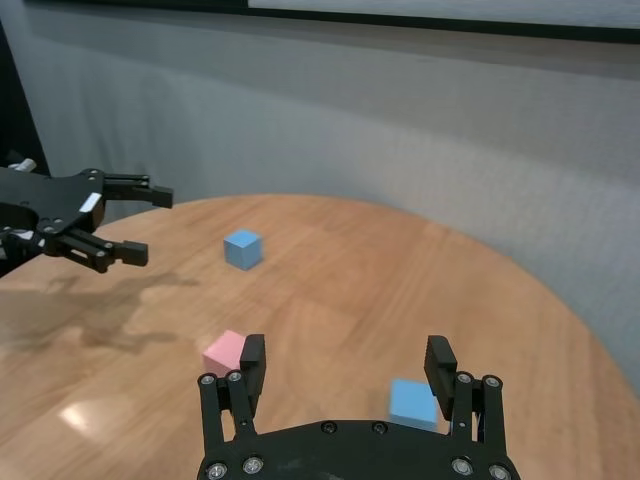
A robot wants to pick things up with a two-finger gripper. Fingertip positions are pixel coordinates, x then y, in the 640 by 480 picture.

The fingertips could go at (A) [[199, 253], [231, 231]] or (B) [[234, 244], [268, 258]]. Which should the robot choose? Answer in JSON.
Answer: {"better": "B", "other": "misses"}

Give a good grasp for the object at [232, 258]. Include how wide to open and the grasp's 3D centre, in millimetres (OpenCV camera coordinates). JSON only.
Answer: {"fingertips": [[217, 255], [270, 256]], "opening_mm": 61, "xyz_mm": [-86, 16, 448]}

